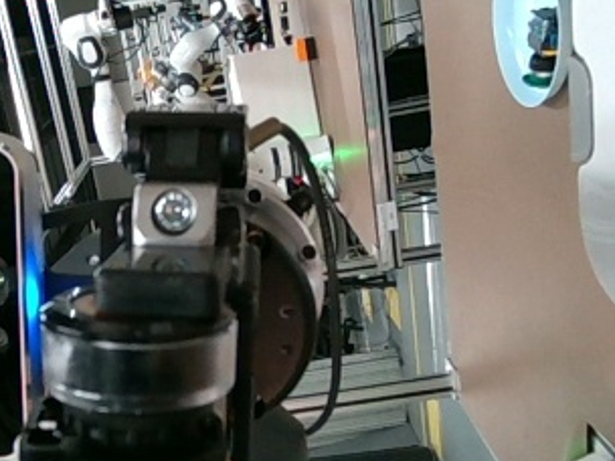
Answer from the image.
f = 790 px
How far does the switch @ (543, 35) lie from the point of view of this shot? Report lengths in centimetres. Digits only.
92.9
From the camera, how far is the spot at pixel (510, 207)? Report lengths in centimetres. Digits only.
116.0
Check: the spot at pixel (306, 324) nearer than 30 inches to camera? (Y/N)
Y
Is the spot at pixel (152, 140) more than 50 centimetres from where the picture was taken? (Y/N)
N
